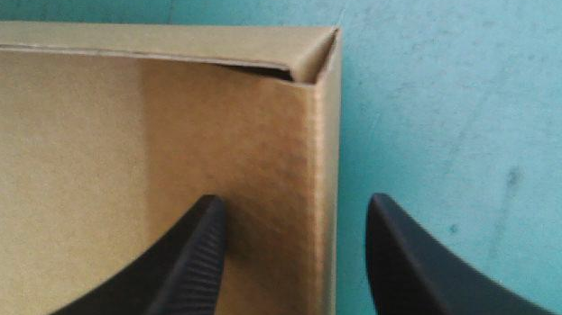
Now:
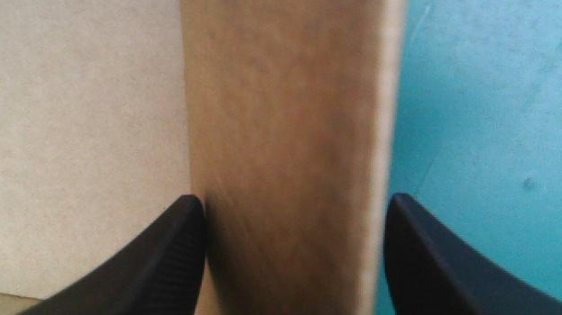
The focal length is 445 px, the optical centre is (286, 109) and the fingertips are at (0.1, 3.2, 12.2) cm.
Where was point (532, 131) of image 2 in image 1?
[451, 192]
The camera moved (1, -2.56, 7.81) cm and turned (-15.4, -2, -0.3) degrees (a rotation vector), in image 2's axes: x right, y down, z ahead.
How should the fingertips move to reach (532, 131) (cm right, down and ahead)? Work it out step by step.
Match in image 1: (451, 192)
Lens distortion: small
Without the rotation = (451, 192) rotated by (15.4, 2, 0.3) degrees = (466, 73)
Parallax in x = 466 - 532 = -66 px
Pixels from centre = 466 - 286 = 180 px
Depth = (focal length * move right - pixels from centre * move ahead) / parallax = (445 * 1 - 180 * 7.81) / (-66) = (445 - 1405.8) / (-66) = -960.8 / (-66) = 14.6 cm
Right of the camera = (x - centre x) * depth / focal length = (532 - 286) * 14.6 / 445 = 8.1 cm
Down from the camera = (y - centre y) * depth / focal length = (131 - 109) * 14.6 / 445 = 0.7 cm
Offset = (right, down, depth) - fingertips = (8.1, 0.7, 14.6) - (0.1, 3.2, 12.2) = (8.0, -2.5, 2.4) cm
Would closing now pinch that exact spot? no
